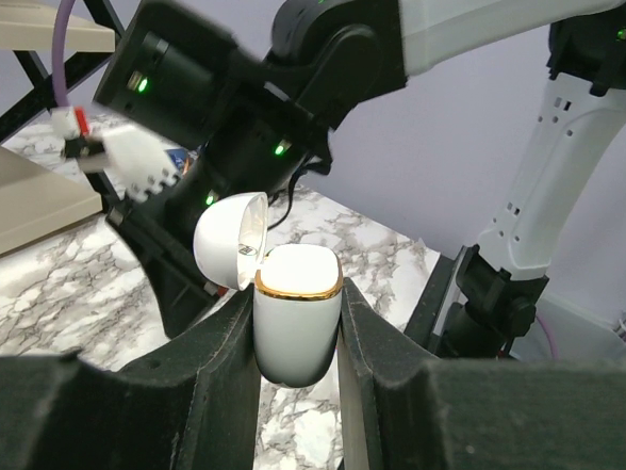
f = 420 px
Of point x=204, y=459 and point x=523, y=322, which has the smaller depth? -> Point x=204, y=459 is the nearer one.
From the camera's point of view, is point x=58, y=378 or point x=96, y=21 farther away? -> Probably point x=96, y=21.
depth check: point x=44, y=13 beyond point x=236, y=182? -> Yes.
